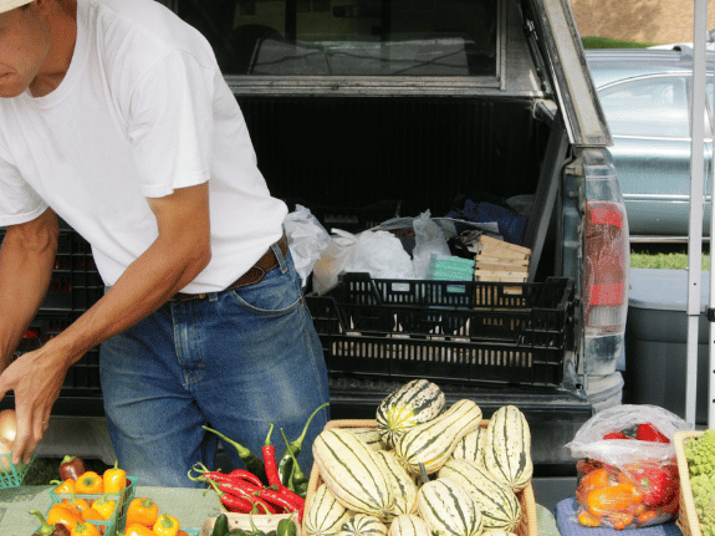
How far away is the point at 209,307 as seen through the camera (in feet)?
7.62

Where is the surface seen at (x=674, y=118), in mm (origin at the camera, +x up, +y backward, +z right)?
(1153, -7763, 2449)

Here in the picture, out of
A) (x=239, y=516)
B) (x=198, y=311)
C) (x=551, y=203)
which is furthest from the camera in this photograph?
(x=551, y=203)

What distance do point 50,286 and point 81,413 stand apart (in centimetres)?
45

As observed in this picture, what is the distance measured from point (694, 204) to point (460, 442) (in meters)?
1.55

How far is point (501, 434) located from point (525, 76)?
349 cm

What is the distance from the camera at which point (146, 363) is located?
8.02ft

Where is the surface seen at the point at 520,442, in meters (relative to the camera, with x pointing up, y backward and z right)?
(-0.35, -2.06, 0.33)

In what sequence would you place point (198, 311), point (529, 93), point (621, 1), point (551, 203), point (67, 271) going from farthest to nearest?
point (621, 1) > point (529, 93) > point (551, 203) > point (67, 271) > point (198, 311)

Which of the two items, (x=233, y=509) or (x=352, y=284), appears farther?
(x=352, y=284)

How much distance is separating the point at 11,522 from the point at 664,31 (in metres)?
26.8

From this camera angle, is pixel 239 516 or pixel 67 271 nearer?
pixel 239 516

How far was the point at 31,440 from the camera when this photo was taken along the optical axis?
2.13 metres

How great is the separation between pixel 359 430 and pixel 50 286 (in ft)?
5.00

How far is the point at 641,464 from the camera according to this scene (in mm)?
2463

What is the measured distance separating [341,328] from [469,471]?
1.62 m

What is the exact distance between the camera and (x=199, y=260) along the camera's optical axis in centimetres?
206

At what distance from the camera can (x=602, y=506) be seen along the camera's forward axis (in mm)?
2349

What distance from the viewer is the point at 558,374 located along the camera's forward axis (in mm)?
3367

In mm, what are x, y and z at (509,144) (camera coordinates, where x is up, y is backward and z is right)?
(658, -5381, 811)

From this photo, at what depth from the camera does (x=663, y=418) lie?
9.39 ft

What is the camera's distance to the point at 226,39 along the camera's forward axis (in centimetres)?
547

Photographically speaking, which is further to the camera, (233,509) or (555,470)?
(555,470)
